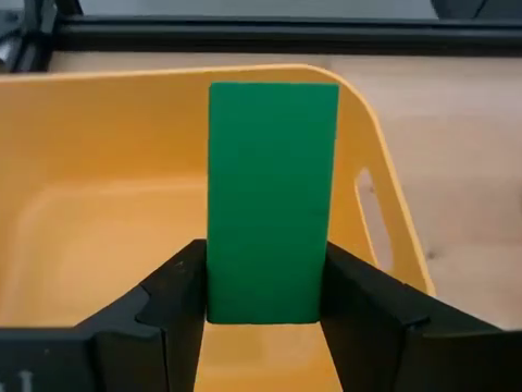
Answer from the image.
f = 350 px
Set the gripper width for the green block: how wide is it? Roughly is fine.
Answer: ~30 millimetres
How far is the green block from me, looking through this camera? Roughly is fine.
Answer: ~87 millimetres
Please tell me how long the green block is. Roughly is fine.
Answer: ~61 millimetres
